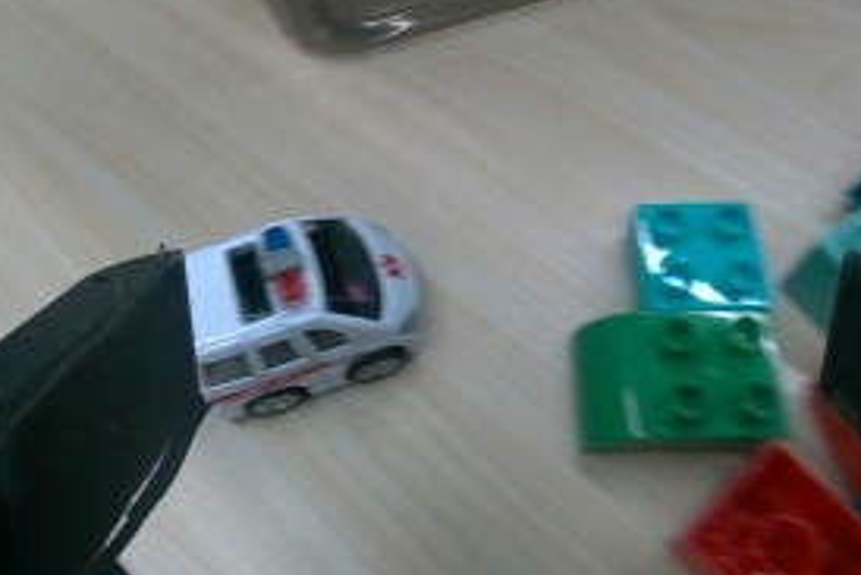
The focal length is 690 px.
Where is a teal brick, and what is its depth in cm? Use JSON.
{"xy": [702, 271], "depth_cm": 17.8}
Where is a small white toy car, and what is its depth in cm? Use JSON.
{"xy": [303, 287], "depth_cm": 16.3}
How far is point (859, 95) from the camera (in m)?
0.225
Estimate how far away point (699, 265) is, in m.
0.178
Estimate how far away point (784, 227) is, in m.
0.204
